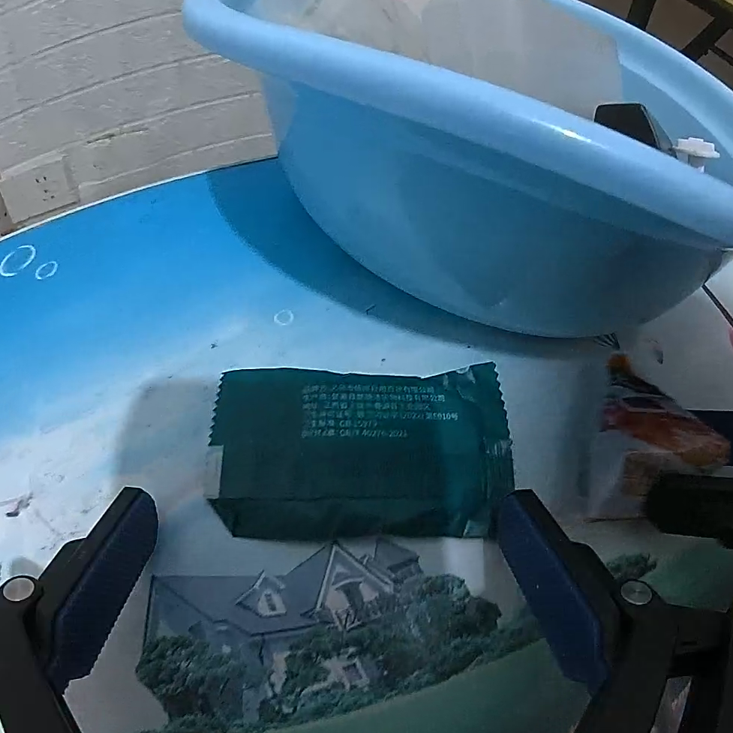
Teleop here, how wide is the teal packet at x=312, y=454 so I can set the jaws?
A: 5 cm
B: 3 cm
A
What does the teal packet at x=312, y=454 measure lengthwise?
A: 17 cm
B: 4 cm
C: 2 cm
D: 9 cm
D
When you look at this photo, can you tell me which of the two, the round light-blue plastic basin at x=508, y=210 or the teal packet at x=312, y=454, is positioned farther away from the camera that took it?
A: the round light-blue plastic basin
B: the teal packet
B
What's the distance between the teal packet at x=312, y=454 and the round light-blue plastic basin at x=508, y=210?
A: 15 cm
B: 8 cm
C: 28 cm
B
